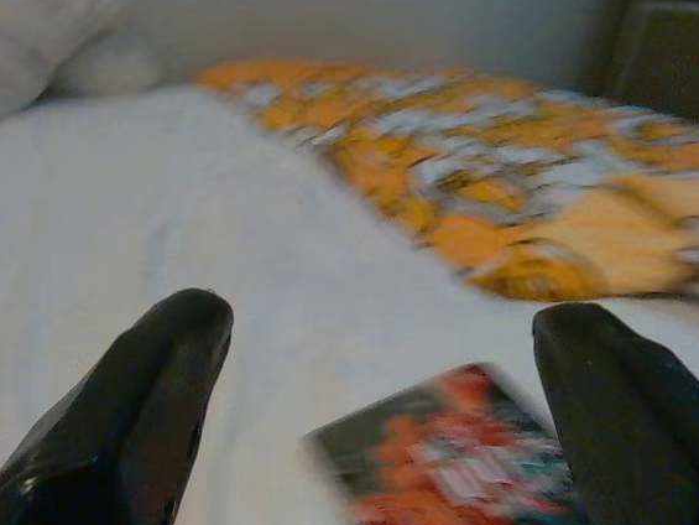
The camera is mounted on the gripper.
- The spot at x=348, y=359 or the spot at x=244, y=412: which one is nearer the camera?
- the spot at x=244, y=412
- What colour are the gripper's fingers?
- Black
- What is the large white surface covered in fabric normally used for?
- It looks like a bed, which is normally used for sleeping or resting.
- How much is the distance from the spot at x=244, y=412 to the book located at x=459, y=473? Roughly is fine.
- 138 mm
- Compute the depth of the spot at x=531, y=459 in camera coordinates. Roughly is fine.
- 298 mm
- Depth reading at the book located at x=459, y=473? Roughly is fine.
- 288 mm
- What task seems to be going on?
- The open gripper seems to be moving over the bed, perhaps to pick up the flat item with a colourful picture on it.
